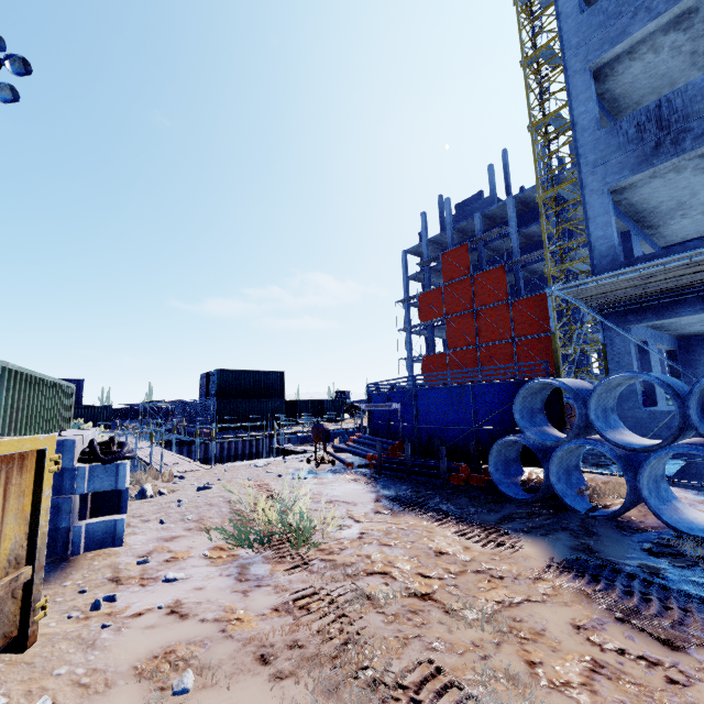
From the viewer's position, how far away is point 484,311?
37438 mm

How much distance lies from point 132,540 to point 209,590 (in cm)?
216

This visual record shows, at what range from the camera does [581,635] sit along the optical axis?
3.04 meters

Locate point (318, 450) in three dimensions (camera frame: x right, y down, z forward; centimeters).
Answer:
(-143, 419, 1498)

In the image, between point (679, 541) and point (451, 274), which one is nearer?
point (679, 541)

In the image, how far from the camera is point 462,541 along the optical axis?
4.99m

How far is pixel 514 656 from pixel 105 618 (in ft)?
12.0

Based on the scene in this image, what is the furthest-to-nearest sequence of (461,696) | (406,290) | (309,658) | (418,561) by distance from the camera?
(406,290), (418,561), (309,658), (461,696)

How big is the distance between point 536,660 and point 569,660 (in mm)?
266

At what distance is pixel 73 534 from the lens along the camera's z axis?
15.3ft

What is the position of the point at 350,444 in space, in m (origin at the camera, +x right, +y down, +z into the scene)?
(-0.06, 3.61, 13.69)

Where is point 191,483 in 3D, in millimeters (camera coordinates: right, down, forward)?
(-4114, 3378, 9047)

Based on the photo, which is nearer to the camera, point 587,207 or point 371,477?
point 371,477

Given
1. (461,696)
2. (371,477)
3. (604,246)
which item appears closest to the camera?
(461,696)

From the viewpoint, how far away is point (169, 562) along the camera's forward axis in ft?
15.1

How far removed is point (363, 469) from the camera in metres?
10.3

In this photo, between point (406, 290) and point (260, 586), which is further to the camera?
point (406, 290)

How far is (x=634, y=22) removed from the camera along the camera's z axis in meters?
9.73

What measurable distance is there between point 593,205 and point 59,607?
45.4ft

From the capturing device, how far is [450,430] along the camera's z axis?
31.9ft

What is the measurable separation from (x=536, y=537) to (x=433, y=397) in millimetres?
5386

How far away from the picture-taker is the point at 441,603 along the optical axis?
3.47 m

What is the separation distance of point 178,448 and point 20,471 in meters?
21.7
